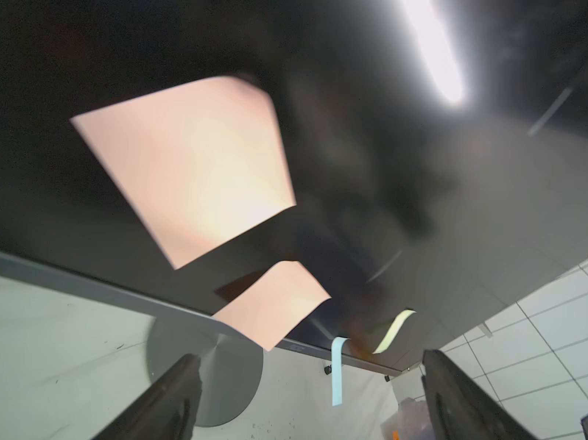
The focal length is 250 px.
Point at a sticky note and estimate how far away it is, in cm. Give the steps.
Pixel: (287, 293)
Edge pixels: (241, 333), (310, 273)
Size in pixels = √((310 − 241)² + (333 − 273)²) = 91 px
Real size ≈ 7.7 cm
Depth = focal length × real size / size in pixels = 250 × 7.7 / 91 = 21.2 cm
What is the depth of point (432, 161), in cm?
17.1
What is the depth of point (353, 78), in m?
0.12
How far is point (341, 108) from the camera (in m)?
0.13
